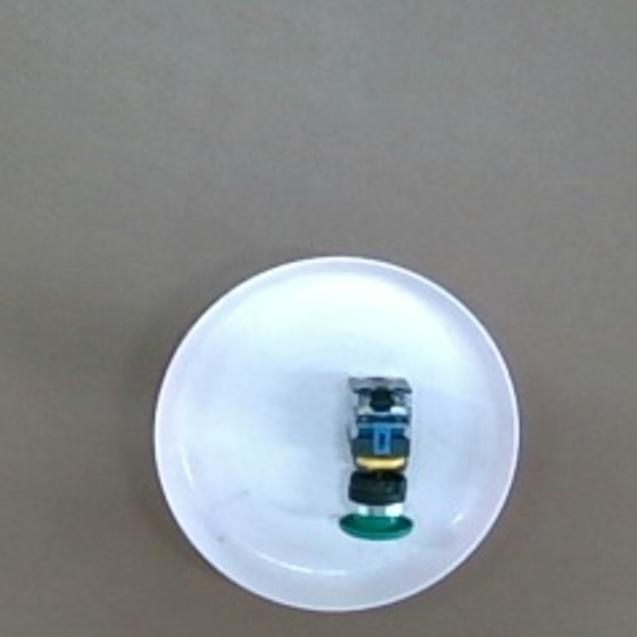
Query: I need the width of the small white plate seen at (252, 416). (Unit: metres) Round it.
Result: 0.19 m
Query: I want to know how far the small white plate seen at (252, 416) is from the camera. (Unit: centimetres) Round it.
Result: 54 cm
